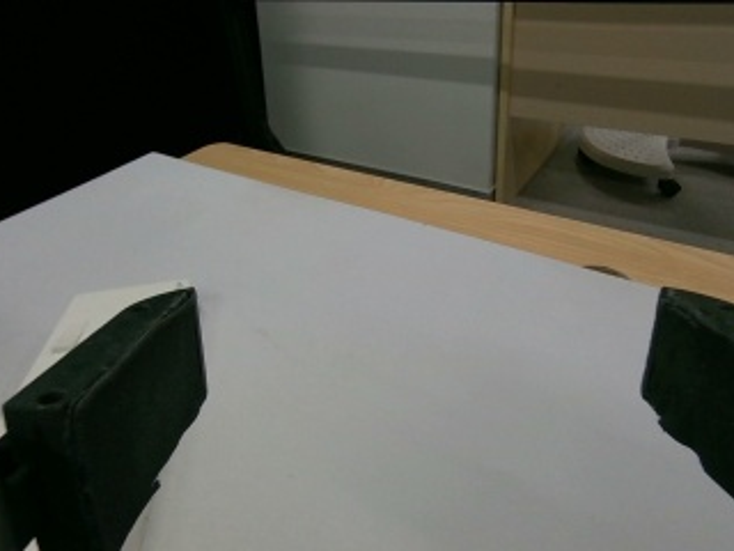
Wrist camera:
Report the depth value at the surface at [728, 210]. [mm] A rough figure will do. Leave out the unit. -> 1449
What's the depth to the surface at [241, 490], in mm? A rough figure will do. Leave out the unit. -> 252
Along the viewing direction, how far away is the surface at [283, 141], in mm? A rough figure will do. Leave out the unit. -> 1894
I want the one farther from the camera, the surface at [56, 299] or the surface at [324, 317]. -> surface at [56, 299]
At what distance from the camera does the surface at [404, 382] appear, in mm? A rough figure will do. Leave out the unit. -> 296
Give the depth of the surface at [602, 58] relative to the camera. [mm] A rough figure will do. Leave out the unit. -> 1199
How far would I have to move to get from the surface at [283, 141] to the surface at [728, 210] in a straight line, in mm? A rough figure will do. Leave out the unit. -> 1496
